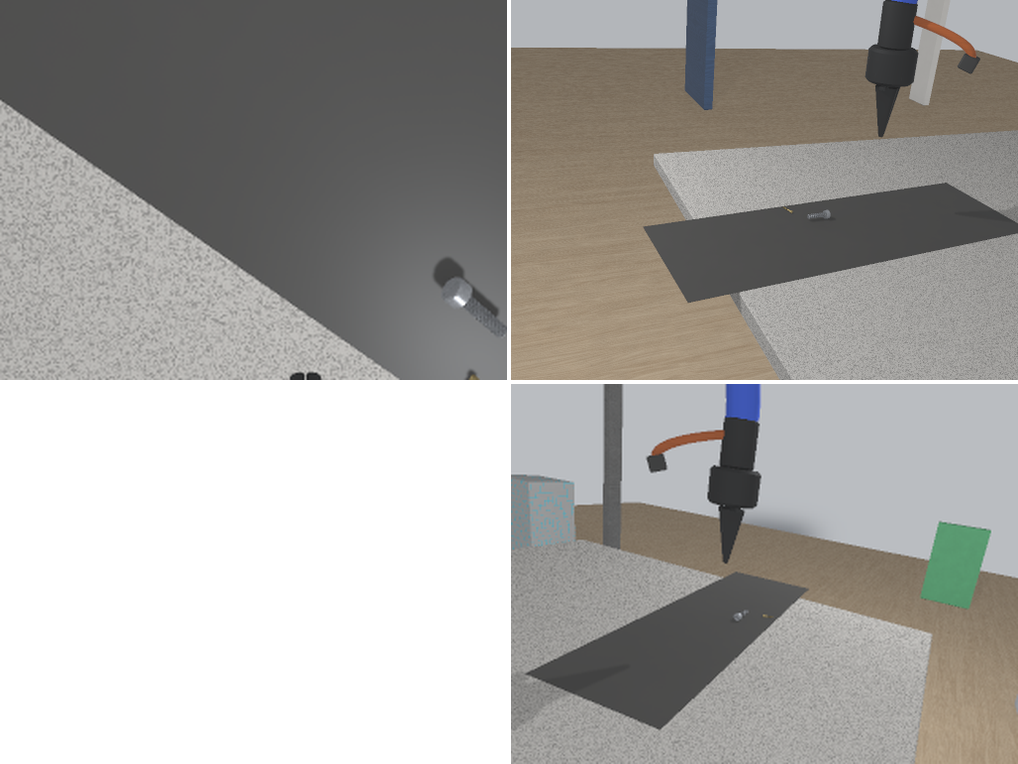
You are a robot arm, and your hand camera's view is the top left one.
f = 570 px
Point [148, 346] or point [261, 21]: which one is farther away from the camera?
Point [148, 346].
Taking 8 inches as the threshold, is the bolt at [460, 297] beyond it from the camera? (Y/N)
Y.
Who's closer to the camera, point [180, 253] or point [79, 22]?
Point [79, 22].
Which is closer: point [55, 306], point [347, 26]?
Point [347, 26].
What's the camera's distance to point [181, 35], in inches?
About 10.8 inches.
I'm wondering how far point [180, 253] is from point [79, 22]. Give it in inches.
About 5.1 inches.
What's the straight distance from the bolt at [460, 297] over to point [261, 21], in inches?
About 6.9 inches.
